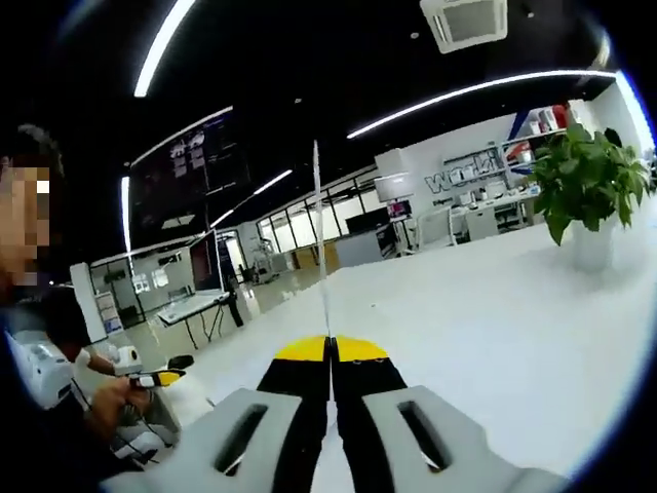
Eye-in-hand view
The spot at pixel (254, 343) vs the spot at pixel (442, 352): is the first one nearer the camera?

No.

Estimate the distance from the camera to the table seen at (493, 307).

Roughly 35.0cm.

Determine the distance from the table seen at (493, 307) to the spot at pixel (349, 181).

Roughly 575.9cm.

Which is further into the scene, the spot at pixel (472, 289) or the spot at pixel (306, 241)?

The spot at pixel (306, 241).

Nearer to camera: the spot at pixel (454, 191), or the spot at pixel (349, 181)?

The spot at pixel (454, 191).

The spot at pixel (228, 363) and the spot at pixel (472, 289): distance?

Roughly 68.9cm.

